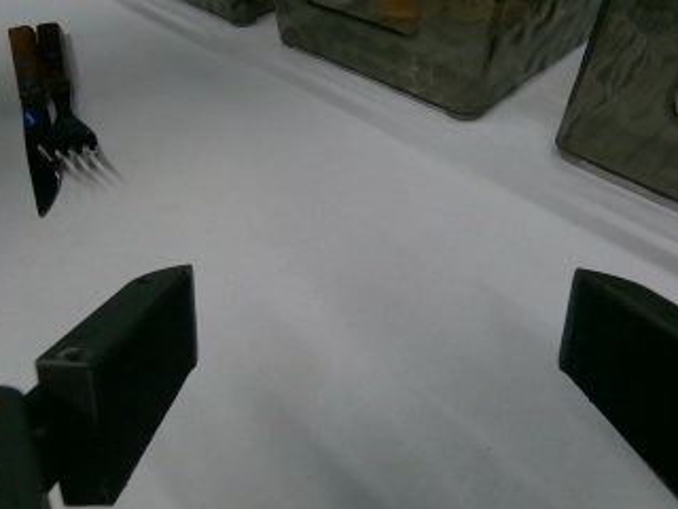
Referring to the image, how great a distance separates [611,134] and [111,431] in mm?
191

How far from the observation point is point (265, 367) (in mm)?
145

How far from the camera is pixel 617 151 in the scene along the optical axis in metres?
0.179

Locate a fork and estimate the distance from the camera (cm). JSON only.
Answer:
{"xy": [75, 132], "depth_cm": 23.7}

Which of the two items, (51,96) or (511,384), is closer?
(511,384)

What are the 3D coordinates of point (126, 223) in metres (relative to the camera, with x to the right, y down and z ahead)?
(-0.091, -0.013, 0.195)

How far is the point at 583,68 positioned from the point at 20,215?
9.58 inches

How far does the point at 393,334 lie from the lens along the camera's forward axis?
0.489 ft

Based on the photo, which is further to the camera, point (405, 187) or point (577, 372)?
point (405, 187)

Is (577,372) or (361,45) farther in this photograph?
(361,45)

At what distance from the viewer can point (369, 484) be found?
0.120 metres

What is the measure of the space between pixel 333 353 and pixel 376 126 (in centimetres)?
12.3

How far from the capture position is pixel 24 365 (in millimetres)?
153

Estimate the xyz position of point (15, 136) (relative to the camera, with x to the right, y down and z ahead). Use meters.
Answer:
(-0.178, -0.065, 0.249)

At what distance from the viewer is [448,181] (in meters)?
0.195

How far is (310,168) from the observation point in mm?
208

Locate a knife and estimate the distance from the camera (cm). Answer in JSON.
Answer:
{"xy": [32, 136], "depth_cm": 23.8}

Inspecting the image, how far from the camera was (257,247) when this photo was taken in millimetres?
179

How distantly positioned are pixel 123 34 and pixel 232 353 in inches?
11.29
